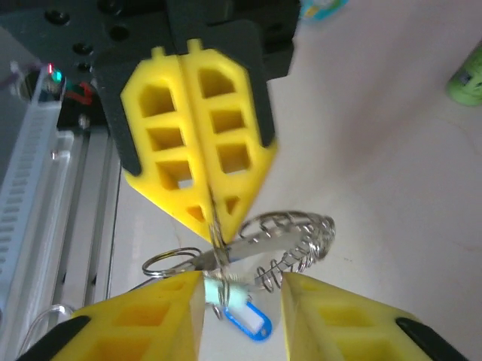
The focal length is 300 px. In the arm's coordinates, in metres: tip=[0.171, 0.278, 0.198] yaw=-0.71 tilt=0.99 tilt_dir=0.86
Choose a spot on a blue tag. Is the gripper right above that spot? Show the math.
Blue tag: pixel (252, 326)
Going straight down, the gripper lands at: (241, 325)
Gap right in the picture ≈ 0.010 m
Gap up in the picture ≈ 0.001 m
Picture right, in the arm's axes = (cos(yaw), sin(yaw)) = (cos(-0.71), sin(-0.71)) = (0.758, -0.652)
Picture up, in the arm's axes = (-sin(yaw), cos(yaw)) = (0.652, 0.758)
Move = gap right × picture right + gap up × picture up = 0.010 × (0.758, -0.652) + 0.001 × (0.652, 0.758) = (0.008, -0.006) m
Target = tip + move = (0.171, 0.278) + (0.008, -0.006) = (0.179, 0.272) m
Distance to move = √(0.008² + (-0.006)²) = 0.010 m
Lined up (within 0.02 m)? 0.010 < 0.02, so yes
